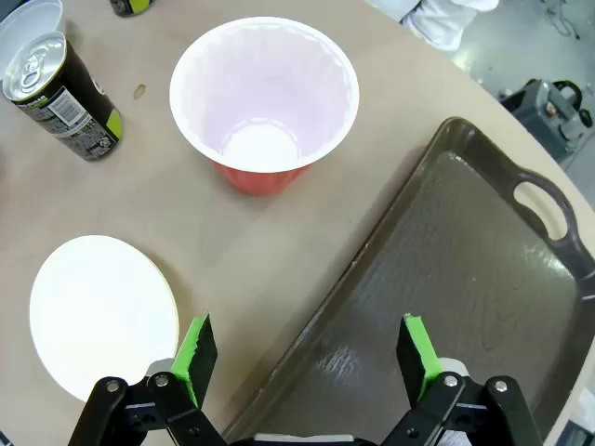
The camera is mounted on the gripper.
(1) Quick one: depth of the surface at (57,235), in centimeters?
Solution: It's 23.1 cm away.
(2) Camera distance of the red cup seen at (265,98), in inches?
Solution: Looks like 9.1 in.
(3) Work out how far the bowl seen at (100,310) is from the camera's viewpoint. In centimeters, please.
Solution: Estimated at 18.8 cm.
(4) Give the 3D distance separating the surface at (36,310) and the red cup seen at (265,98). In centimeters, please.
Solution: Around 22.3 cm, point to point.
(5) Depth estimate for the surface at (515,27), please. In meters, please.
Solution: Roughly 1.303 m.
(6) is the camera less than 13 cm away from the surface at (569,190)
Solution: No
